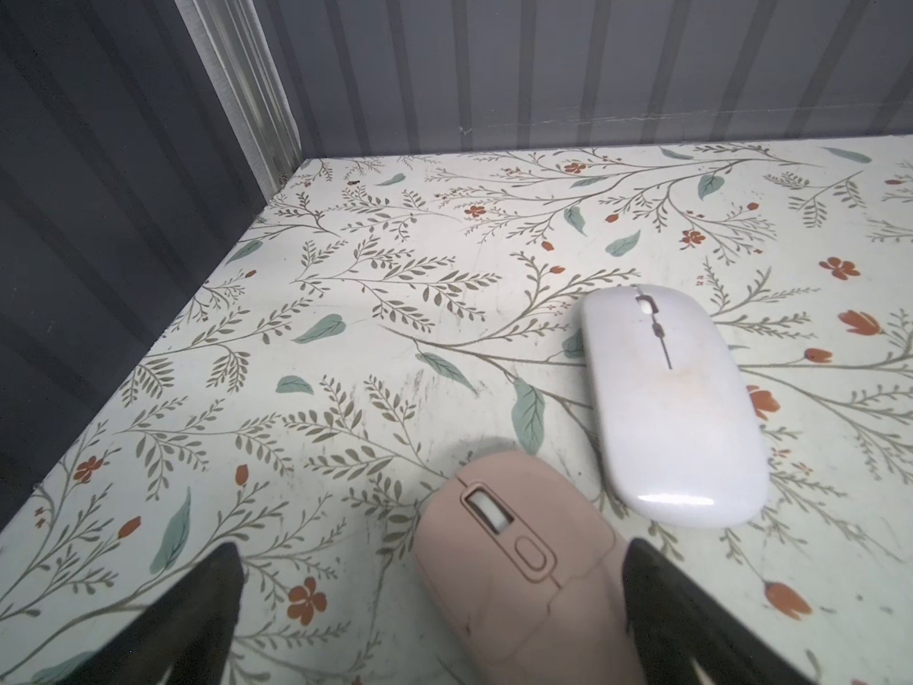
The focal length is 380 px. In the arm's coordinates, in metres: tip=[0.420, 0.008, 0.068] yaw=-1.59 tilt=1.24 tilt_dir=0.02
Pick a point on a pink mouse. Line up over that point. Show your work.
Pink mouse: pixel (521, 569)
Going straight down, the gripper lands at: (442, 589)
Gap right in the picture ≈ 0.024 m
Gap up in the picture ≈ 0.002 m
Picture right, in the arm's axes = (cos(yaw), sin(yaw)) = (cos(-1.59), sin(-1.59)) = (-0.019, -1.000)
Picture up, in the arm's axes = (-sin(yaw), cos(yaw)) = (1.000, -0.019)
Move = gap right × picture right + gap up × picture up = 0.024 × (-0.019, -1.000) + 0.002 × (1.000, -0.019) = (0.002, -0.024) m
New position = tip + move = (0.420, 0.008) + (0.002, -0.024) = (0.422, -0.016) m
Length of the move = √(0.002² + (-0.024)²) = 0.024 m
Lined up to begin with (within 0.02 m)? 0.024 ≥ 0.02, so no
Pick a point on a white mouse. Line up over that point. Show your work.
White mouse: pixel (670, 402)
Going straight down, the gripper lands at: (442, 589)
Gap right in the picture ≈ 0.090 m
Gap up in the picture ≈ 0.057 m
Picture right, in the arm's axes = (cos(yaw), sin(yaw)) = (cos(-1.59), sin(-1.59)) = (-0.019, -1.000)
Picture up, in the arm's axes = (-sin(yaw), cos(yaw)) = (1.000, -0.019)
Move = gap right × picture right + gap up × picture up = 0.090 × (-0.019, -1.000) + 0.057 × (1.000, -0.019) = (0.055, -0.091) m
New position = tip + move = (0.420, 0.008) + (0.055, -0.091) = (0.475, -0.083) m
Length of the move = √(0.055² + (-0.091)²) = 0.106 m
Lined up to begin with (within 0.02 m)? 0.106 ≥ 0.02, so no
